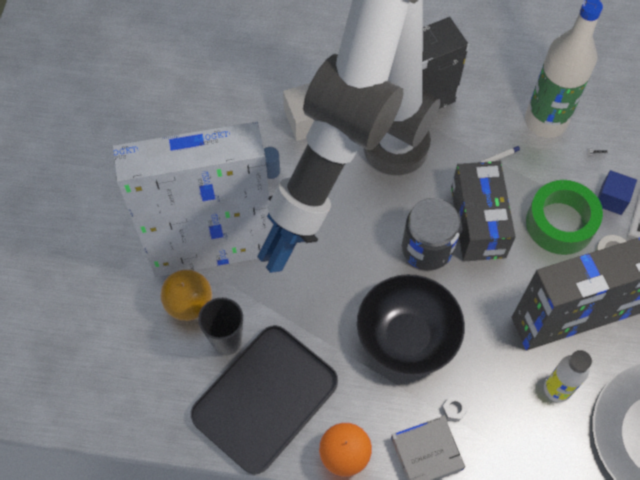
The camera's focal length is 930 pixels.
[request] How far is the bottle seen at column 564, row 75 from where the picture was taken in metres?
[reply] 1.45m.
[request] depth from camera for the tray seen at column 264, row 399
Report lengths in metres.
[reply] 1.40m.
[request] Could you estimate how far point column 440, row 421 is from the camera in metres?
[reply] 1.36m.
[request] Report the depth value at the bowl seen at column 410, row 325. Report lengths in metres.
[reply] 1.45m.
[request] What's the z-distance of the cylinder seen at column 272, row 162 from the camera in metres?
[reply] 1.52m.
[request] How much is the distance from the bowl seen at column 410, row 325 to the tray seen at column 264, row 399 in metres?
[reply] 0.25m.
